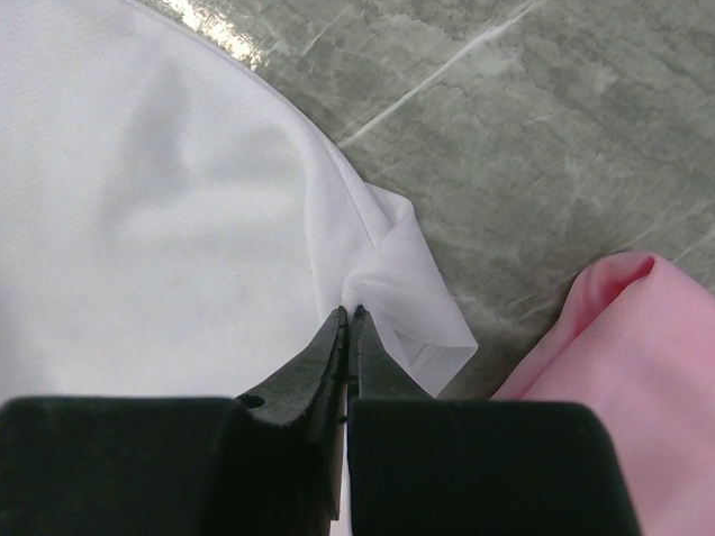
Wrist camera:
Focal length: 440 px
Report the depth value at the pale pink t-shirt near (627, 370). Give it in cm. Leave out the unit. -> 16.0
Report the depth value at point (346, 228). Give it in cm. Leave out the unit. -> 15.3
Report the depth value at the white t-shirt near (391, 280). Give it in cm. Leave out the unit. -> 15.6
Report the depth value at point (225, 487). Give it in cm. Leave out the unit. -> 3.4
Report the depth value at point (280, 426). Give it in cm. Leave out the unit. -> 4.3
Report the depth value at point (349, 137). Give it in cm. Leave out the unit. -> 15.1
